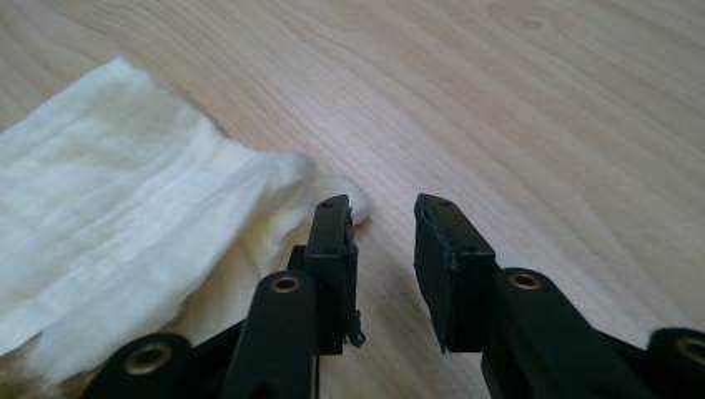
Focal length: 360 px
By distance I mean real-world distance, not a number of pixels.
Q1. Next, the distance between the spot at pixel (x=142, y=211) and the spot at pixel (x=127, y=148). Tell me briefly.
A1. approx 3.3 cm

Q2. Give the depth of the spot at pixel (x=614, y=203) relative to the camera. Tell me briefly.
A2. Somewhere near 13.0 cm.

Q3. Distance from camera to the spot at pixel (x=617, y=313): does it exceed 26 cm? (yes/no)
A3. No.

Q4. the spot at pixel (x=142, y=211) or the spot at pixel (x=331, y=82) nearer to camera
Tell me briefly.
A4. Going with the spot at pixel (x=142, y=211).

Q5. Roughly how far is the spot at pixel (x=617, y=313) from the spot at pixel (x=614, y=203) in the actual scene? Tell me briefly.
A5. Roughly 4.0 cm in a straight line.

